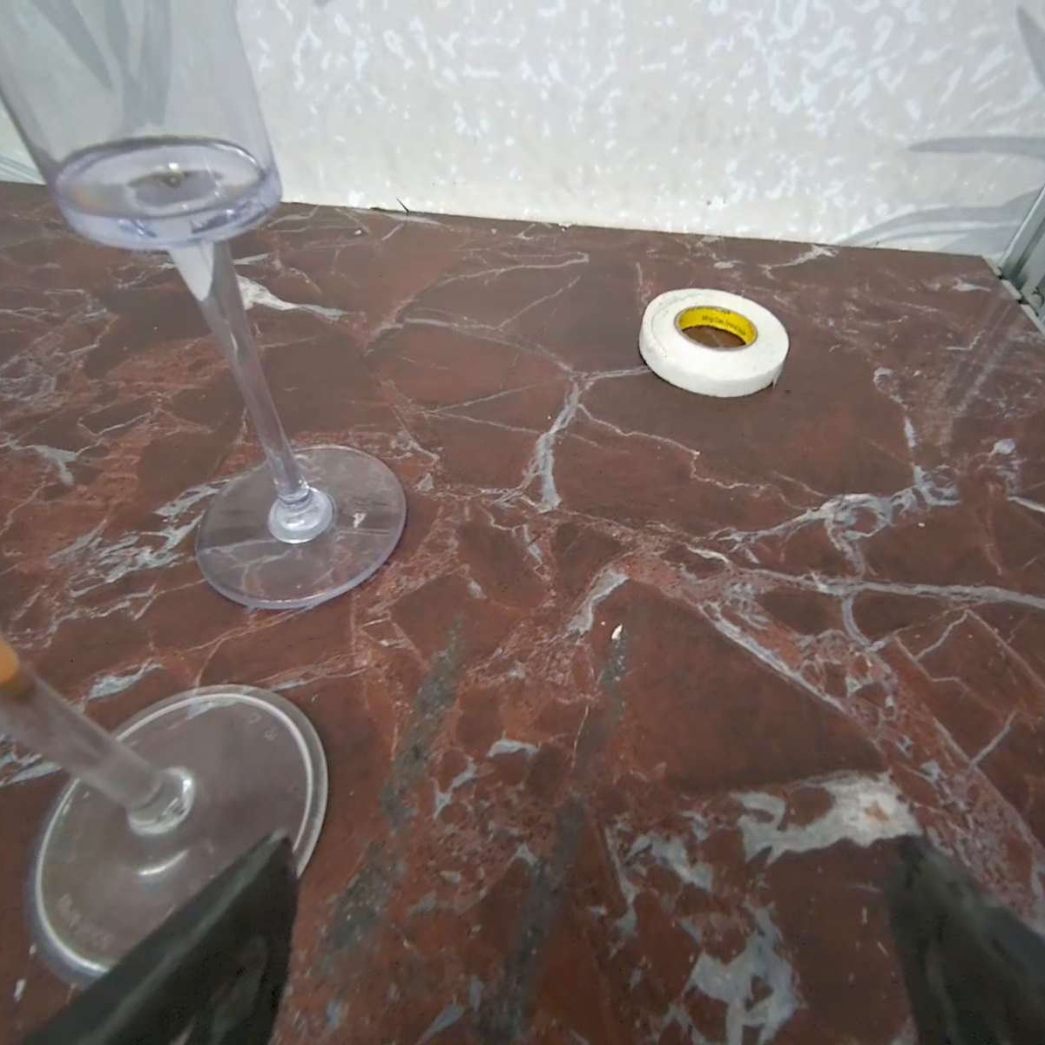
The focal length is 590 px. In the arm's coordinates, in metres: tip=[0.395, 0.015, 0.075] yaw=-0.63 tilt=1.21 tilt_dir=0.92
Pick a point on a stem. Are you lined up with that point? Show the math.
Stem: pixel (300, 513)
Where the gripper would land, going straight down: (573, 943)
Error right in the picture ≈ -0.102 m
Error up in the picture ≈ 0.119 m
Picture right, in the arm's axes = (cos(yaw), sin(yaw)) = (cos(-0.63), sin(-0.63)) = (0.808, -0.589)
Picture up, in the arm's axes = (-sin(yaw), cos(yaw)) = (0.589, 0.808)
Move = error right * picture right + error up * picture up = -0.102 * (0.808, -0.589) + 0.119 * (0.589, 0.808) = (-0.012, 0.156) m
Target = tip + move = (0.395, 0.015) + (-0.012, 0.156) = (0.383, 0.171) m
Length of the move = sqrt((-0.012)^2 + 0.156^2) = 0.156 m
Lined up (within 0.02 m)? 0.156 >= 0.02, so no
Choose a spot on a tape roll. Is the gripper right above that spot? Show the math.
Tape roll: pixel (712, 372)
Where the gripper would land, going straight down: (573, 943)
Error right in the picture ≈ 0.060 m
Error up in the picture ≈ 0.207 m
Picture right, in the arm's axes = (cos(yaw), sin(yaw)) = (cos(-0.63), sin(-0.63)) = (0.808, -0.589)
Picture up, in the arm's axes = (-sin(yaw), cos(yaw)) = (0.589, 0.808)
Move = error right * picture right + error up * picture up = 0.060 * (0.808, -0.589) + 0.207 * (0.589, 0.808) = (0.170, 0.132) m
Target = tip + move = (0.395, 0.015) + (0.170, 0.132) = (0.565, 0.147) m
Length of the move = sqrt(0.170^2 + 0.132^2) = 0.215 m
Lined up (within 0.02 m)? 0.215 >= 0.02, so no
